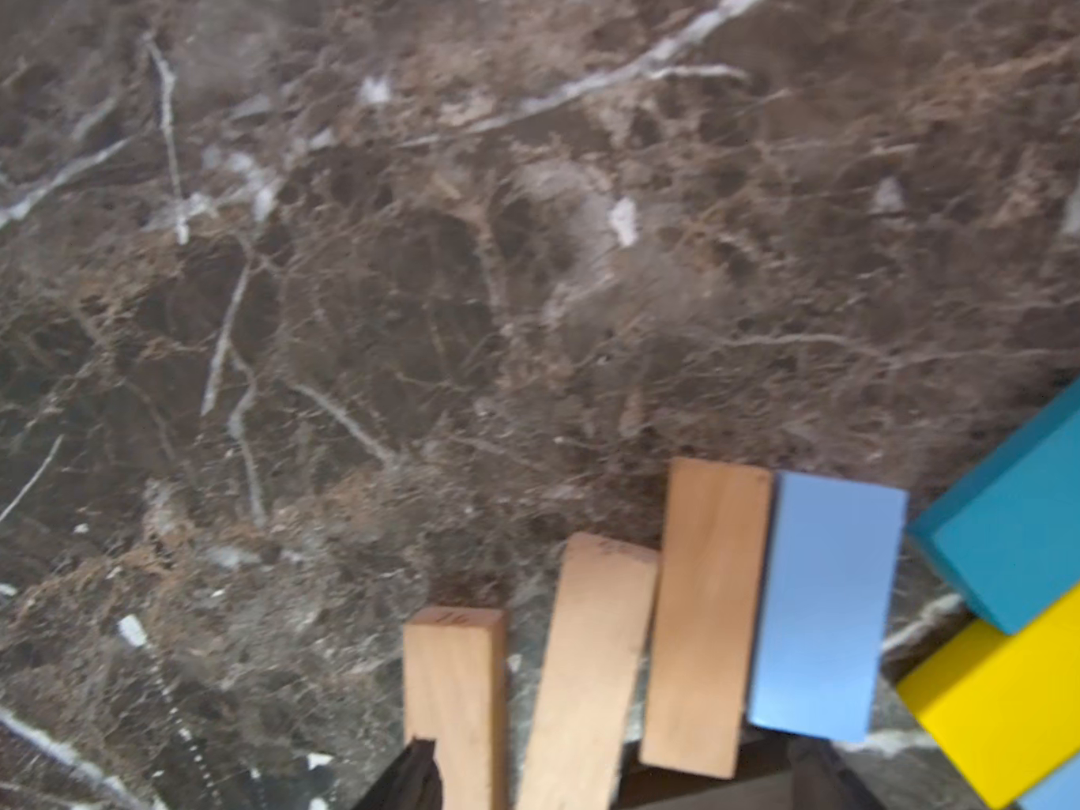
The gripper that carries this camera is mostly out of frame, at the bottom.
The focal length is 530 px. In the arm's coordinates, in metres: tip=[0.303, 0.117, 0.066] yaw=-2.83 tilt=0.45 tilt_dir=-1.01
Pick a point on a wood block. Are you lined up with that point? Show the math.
Wood block: pixel (604, 597)
Where the gripper would land: (634, 674)
Error right in the image ≈ -0.008 m
Error up in the image ≈ 0.018 m
Image right, in the arm's axes = (cos(yaw), sin(yaw)) = (cos(-2.83), sin(-2.83)) = (-0.952, -0.307)
Image up, in the arm's axes = (-sin(yaw), cos(yaw)) = (0.307, -0.952)
Move = error right × image right + error up × image up = -0.008 × (-0.952, -0.307) + 0.018 × (0.307, -0.952) = (0.013, -0.015) m
Goal = tip + move = (0.303, 0.117) + (0.013, -0.015) = (0.316, 0.102) m
Distance to move = √(0.013² + (-0.015)²) = 0.01985 m
Lined up (within 0.02 m)? 0.01985 < 0.02, so yes
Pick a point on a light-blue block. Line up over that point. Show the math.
Light-blue block: pixel (836, 524)
Where the gripper would land: (634, 674)
Error right in the image ≈ 0.049 m
Error up in the image ≈ 0.037 m
Image right, in the arm's axes = (cos(yaw), sin(yaw)) = (cos(-2.83), sin(-2.83)) = (-0.952, -0.307)
Image up, in the arm's axes = (-sin(yaw), cos(yaw)) = (0.307, -0.952)
Move = error right × image right + error up × image up = 0.049 × (-0.952, -0.307) + 0.037 × (0.307, -0.952) = (-0.035, -0.050) m
Goal = tip + move = (0.303, 0.117) + (-0.035, -0.050) = (0.268, 0.067) m
Distance to move = √((-0.035)² + (-0.050)²) = 0.061 m
Already lined up (within 0.02 m)? 0.061 ≥ 0.02, so no
